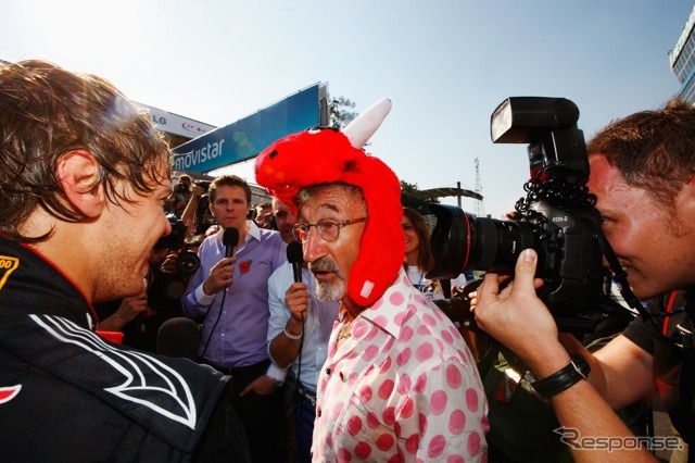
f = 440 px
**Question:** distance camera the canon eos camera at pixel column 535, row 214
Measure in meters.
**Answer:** roughly 0.610 m

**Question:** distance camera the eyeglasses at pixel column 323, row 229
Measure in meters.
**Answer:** roughly 0.817 m

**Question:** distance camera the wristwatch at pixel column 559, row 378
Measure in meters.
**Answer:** roughly 0.518 m

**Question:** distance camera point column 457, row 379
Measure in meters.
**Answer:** roughly 0.607 m

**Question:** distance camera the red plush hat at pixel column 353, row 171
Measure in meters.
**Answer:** roughly 0.800 m

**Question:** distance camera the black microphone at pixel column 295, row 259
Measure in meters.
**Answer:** roughly 1.065 m

